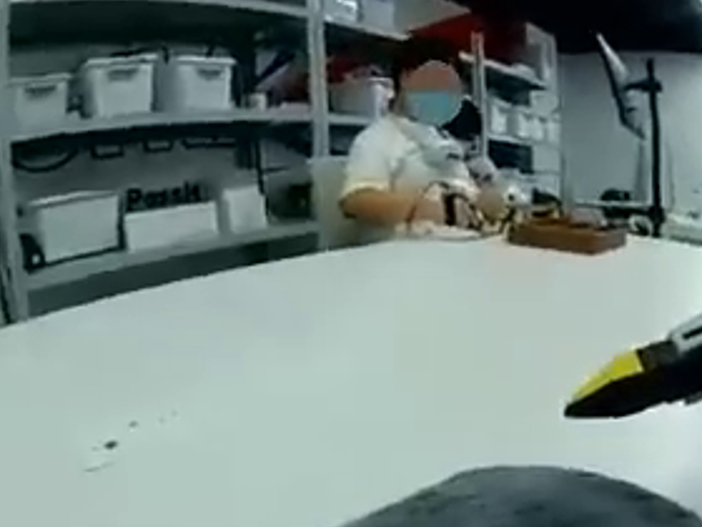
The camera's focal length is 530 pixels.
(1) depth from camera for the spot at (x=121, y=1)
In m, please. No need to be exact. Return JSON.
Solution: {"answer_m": 1.9}
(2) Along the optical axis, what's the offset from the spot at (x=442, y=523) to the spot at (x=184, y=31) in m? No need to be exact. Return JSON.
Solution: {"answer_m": 2.4}
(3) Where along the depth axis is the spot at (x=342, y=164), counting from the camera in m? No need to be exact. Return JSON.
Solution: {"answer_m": 1.8}
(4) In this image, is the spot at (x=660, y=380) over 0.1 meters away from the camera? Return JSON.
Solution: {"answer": true}
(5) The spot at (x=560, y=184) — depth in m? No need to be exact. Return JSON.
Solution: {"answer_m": 4.8}
